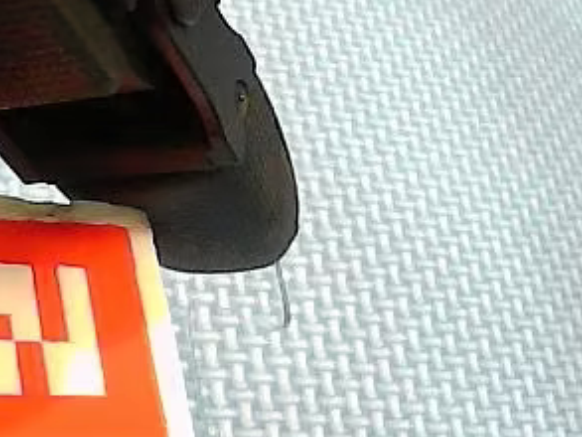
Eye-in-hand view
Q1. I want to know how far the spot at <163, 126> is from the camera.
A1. It's about 13.7 centimetres away.

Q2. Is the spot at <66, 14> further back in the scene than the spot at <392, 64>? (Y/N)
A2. N

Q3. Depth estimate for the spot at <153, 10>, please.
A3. The camera is 12.3 centimetres from the spot at <153, 10>.

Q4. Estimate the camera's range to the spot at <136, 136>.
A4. The depth is 13.9 centimetres.

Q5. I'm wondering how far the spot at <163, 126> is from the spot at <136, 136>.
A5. Best guess: 0.4 centimetres.

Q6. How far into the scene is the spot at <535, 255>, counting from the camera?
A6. Roughly 28.5 centimetres.

